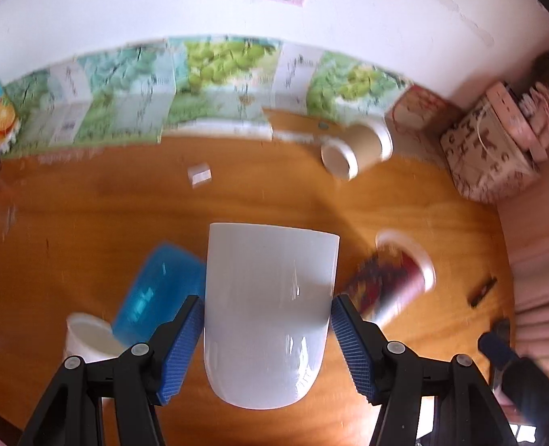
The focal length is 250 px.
[INFO] closest to lens, the point at (144, 218) or the plain white cup at pixel (269, 312): The plain white cup at pixel (269, 312).
[INFO] wooden table (x, y): (62, 228)
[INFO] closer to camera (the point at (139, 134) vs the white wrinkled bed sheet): Not in the image.
[INFO] pixel of the blue container: (160, 289)
[INFO] distance camera to the point at (248, 47): 28 cm.
